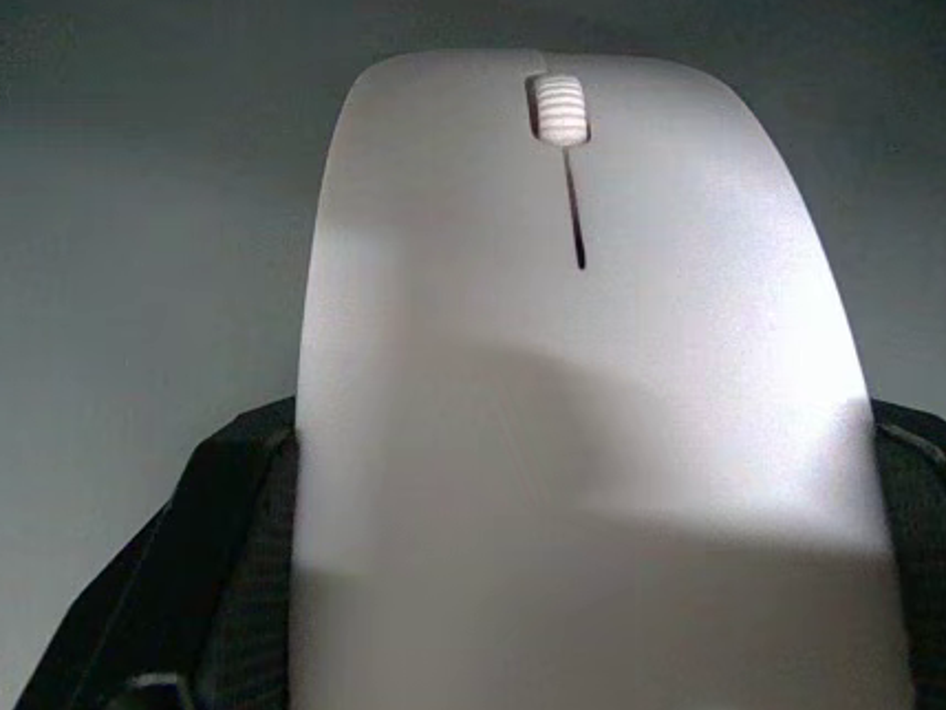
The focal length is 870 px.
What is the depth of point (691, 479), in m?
0.082
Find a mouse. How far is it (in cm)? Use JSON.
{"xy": [594, 627], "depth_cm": 7.5}
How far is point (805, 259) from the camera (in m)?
0.100
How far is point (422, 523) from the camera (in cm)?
7.8
